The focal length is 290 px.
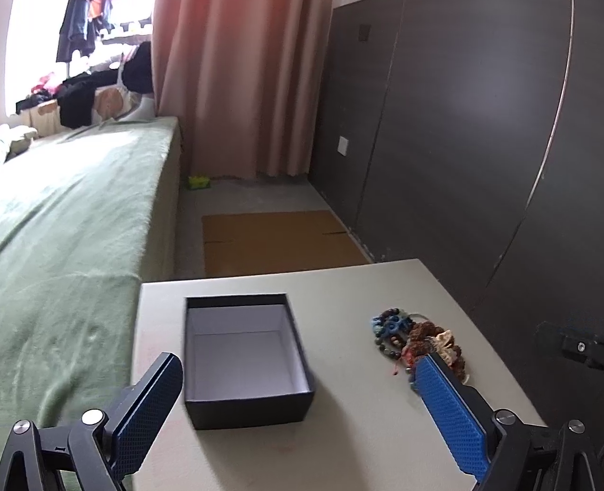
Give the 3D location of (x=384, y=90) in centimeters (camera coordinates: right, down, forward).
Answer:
(33.9, -64.6, 105.8)

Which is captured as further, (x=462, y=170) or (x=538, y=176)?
(x=462, y=170)

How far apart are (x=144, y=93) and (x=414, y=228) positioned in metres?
1.481

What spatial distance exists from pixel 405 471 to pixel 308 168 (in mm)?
1800

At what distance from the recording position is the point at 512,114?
0.552m

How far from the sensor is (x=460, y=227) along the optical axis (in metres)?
0.780

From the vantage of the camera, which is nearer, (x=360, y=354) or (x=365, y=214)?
(x=360, y=354)

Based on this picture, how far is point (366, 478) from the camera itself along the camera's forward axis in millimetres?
189

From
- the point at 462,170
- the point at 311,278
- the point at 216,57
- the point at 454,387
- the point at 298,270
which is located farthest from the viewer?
the point at 216,57

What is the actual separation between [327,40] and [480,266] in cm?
151.0

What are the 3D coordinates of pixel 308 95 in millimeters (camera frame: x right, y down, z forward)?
(41, -872, 1541)

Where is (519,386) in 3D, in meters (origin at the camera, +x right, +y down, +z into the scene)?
(0.288, 0.176, 0.271)

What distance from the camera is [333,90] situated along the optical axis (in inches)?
57.56

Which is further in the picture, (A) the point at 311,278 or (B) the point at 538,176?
(B) the point at 538,176

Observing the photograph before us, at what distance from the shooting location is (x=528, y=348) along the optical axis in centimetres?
53.8

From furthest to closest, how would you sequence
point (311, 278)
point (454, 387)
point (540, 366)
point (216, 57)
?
point (216, 57)
point (540, 366)
point (311, 278)
point (454, 387)

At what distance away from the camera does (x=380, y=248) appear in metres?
1.190

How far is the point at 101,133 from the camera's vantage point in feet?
3.504

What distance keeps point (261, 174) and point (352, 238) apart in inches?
33.67

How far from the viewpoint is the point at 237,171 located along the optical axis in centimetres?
167.2

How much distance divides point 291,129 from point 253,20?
699 mm

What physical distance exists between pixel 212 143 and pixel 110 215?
1.193 meters

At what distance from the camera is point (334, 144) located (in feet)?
4.987
